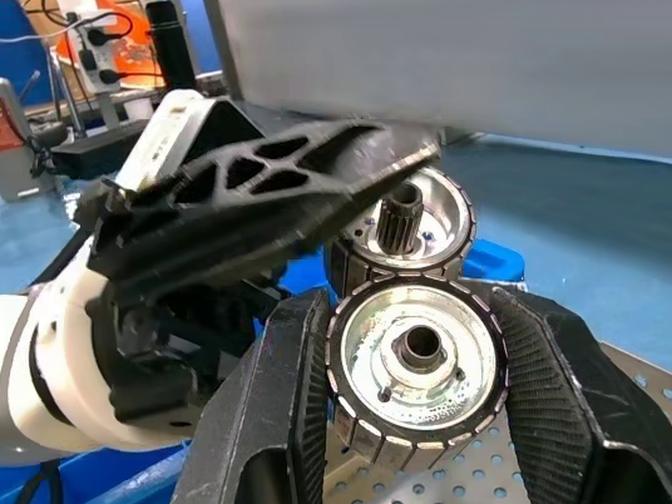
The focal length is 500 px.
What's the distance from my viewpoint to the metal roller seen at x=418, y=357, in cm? 8.3 centimetres
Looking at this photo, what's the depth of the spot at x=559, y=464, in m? 0.065 metres
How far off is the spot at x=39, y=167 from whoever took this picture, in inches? 34.5 inches
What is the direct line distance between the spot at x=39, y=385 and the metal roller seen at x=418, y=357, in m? 0.119 metres
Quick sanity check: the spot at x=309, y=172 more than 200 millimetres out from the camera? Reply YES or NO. NO
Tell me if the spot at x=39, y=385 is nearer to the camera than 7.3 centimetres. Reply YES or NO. NO
